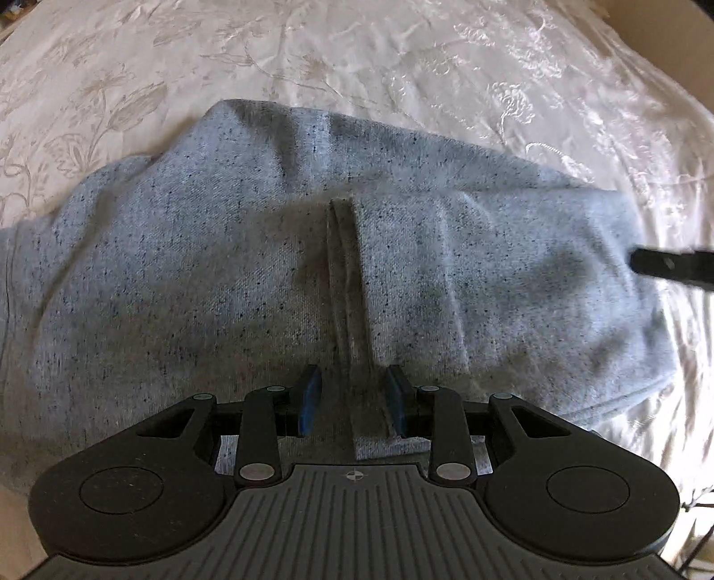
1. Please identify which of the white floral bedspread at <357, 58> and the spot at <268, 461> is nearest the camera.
The spot at <268, 461>
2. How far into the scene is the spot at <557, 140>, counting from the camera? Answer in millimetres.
229 millimetres
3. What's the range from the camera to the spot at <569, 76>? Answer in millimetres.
278 millimetres
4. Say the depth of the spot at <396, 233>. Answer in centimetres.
15.0 centimetres
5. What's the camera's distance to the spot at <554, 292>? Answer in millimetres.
160 millimetres
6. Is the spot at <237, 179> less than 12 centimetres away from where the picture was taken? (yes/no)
No
